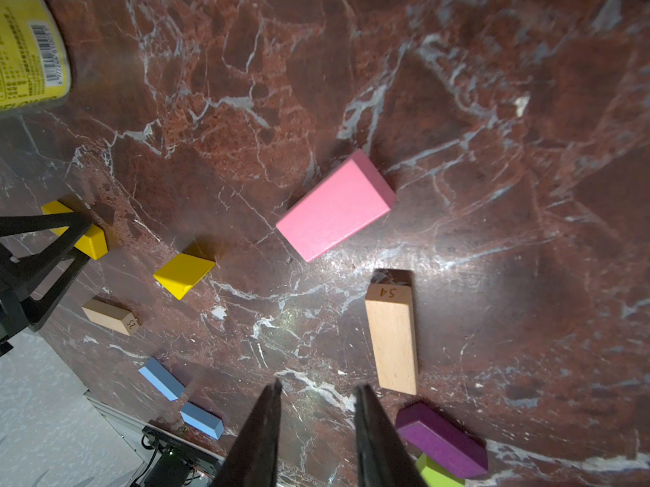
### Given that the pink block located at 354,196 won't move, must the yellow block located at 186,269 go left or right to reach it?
Right

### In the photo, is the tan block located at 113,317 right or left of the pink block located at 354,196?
Left

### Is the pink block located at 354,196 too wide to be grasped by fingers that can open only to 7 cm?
No

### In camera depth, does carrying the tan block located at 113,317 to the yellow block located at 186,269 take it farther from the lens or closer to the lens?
Closer

